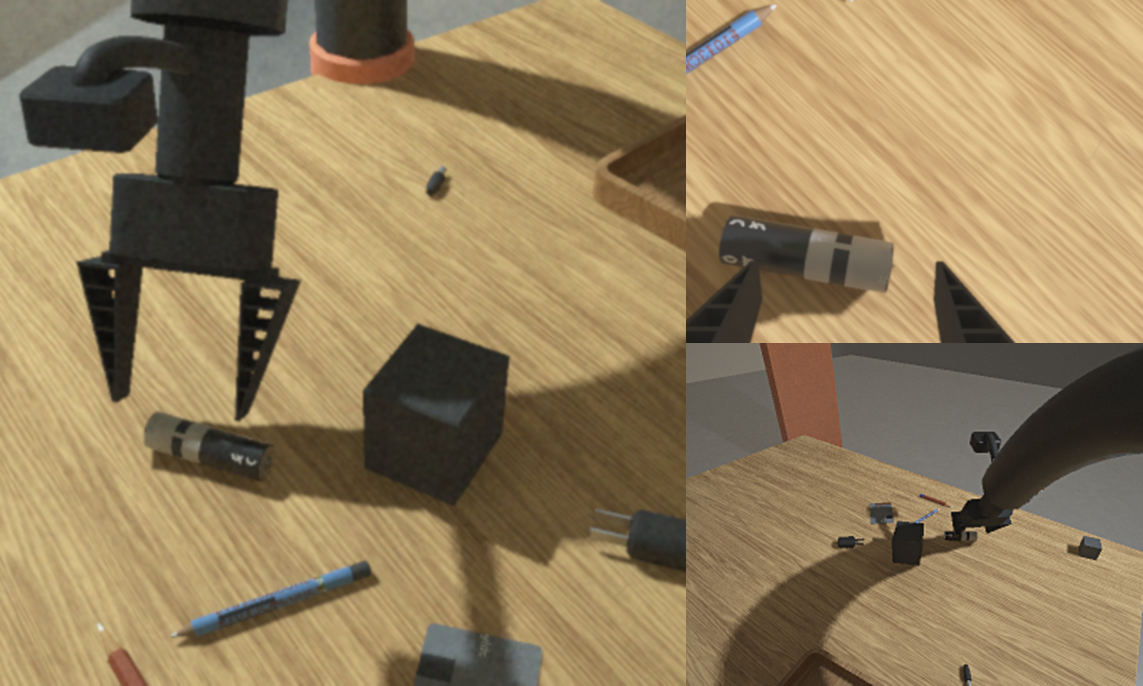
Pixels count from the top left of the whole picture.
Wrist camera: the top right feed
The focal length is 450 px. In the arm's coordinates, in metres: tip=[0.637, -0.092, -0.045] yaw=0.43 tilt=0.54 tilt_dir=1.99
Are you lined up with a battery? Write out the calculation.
Battery: at (807, 252)
Spot straight below the gripper: (847, 277)
Offset right in the picture ≈ -0.016 m
Offset up in the picture ≈ 0.010 m
Picture right, in the arm's axes = (cos(yaw), sin(yaw)) = (cos(0.43), sin(0.43)) = (0.909, 0.417)
Picture up, in the arm's axes = (-sin(yaw), cos(yaw)) = (-0.417, 0.909)
Move = offset right · picture right + offset up · picture up = -0.016 · (0.909, 0.417) + 0.010 · (-0.417, 0.909) = (-0.019, 0.002) m
Goal = tip + move = (0.637, -0.092) + (-0.019, 0.002) = (0.618, -0.090) m
Distance to move = √((-0.019)² + 0.002²) = 0.019 m
Lined up (within 0.02 m)? 0.019 < 0.02, so yes
